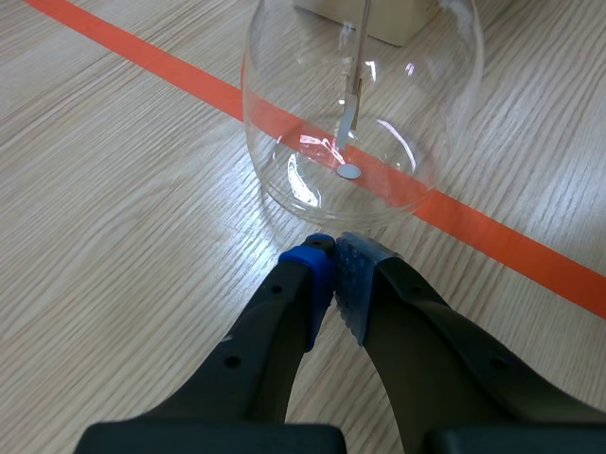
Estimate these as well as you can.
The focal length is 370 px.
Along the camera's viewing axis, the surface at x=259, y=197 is eighteen centimetres out.
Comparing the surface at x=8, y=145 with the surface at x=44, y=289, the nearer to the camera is the surface at x=44, y=289.
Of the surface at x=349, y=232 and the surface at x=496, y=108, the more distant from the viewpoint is the surface at x=496, y=108.
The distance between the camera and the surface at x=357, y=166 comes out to nineteen centimetres.
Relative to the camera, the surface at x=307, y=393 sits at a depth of fourteen centimetres.
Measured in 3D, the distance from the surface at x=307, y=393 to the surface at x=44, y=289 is twelve centimetres.
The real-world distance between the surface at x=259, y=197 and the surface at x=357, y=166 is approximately five centimetres.
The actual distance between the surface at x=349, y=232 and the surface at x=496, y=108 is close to thirteen centimetres.
